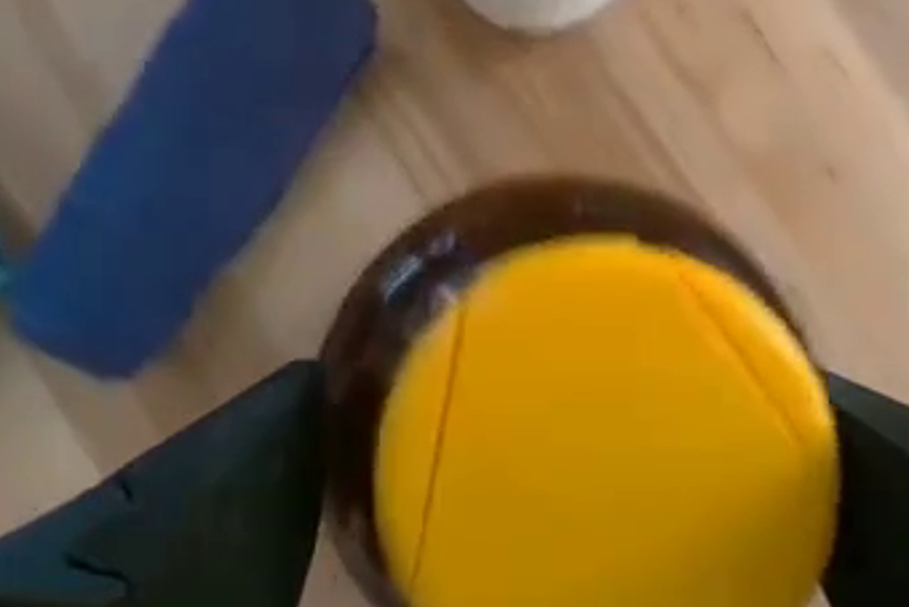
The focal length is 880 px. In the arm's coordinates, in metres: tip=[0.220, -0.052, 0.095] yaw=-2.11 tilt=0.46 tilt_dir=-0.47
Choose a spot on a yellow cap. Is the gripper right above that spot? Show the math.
Yellow cap: at (600, 434)
Going straight down, the gripper lands at: (566, 393)
Gap right in the picture ≈ 0.002 m
Gap up in the picture ≈ -0.003 m
Picture right, in the arm's axes = (cos(yaw), sin(yaw)) = (cos(-2.11), sin(-2.11)) = (-0.513, -0.858)
Picture up, in the arm's axes = (-sin(yaw), cos(yaw)) = (0.858, -0.513)
Move = gap right × picture right + gap up × picture up = 0.002 × (-0.513, -0.858) + (-0.003) × (0.858, -0.513) = (-0.004, 0.000) m
Goal = tip + move = (0.220, -0.052) + (-0.004, 0.000) = (0.216, -0.052) m
Length of the move = √((-0.004)² + 0.000²) = 0.004 m
Lined up (within 0.02 m)? 0.004 < 0.02, so yes
